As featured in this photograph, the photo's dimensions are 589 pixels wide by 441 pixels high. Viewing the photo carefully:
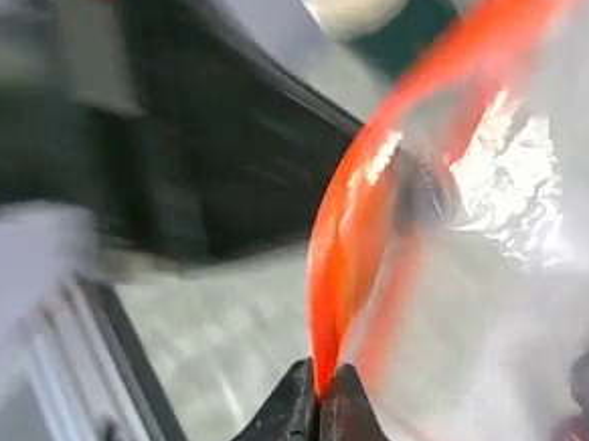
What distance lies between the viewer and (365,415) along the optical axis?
0.363 feet

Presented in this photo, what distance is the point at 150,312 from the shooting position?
71.0 cm

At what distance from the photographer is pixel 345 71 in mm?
679

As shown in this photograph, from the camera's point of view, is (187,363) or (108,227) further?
(187,363)

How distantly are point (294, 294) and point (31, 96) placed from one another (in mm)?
418

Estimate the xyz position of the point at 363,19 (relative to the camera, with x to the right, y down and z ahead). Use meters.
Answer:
(0.045, -0.130, 0.524)

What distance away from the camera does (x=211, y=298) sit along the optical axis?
67.2cm

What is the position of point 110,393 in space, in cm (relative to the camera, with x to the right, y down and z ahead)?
(-15.9, 15.0, 69.1)

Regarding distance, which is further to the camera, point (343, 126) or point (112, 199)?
point (343, 126)

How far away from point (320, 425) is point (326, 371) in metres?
0.03

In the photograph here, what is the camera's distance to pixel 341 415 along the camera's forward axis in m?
0.11

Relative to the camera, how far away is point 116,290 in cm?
74.8

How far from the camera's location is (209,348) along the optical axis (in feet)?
2.14

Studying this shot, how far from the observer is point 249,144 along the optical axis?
0.771ft

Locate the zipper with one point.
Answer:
[349,235]

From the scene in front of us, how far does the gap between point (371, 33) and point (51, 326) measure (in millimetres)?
440

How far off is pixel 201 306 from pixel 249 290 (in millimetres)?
52
